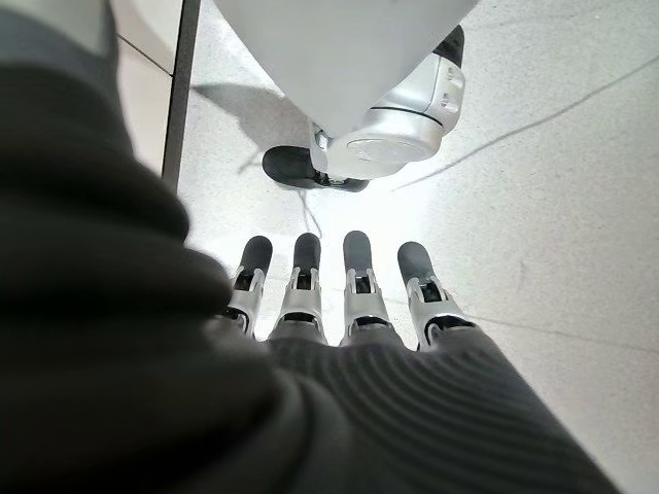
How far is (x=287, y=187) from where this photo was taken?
492 mm

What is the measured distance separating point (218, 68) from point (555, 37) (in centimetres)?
52.8

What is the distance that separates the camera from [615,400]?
0.54m

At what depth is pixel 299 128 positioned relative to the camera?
0.48 m

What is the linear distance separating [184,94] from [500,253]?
56.6 centimetres

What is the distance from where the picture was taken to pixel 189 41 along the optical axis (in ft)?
1.46

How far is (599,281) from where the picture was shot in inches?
20.10

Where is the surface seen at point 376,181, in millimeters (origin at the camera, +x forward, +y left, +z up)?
(496, -117, 112)

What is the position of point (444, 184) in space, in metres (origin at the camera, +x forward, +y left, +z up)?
(0.499, -0.229, 0.107)

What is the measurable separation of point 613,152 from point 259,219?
0.58m

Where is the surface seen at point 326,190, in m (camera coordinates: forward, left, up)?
(0.495, -0.037, 0.096)

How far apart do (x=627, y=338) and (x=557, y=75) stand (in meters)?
0.46

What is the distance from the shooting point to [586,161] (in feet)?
1.59

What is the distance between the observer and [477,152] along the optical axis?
491 mm

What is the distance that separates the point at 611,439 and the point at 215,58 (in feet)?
3.13

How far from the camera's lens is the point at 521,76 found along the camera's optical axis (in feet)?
1.56

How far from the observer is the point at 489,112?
482 mm

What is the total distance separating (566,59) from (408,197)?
0.33 meters
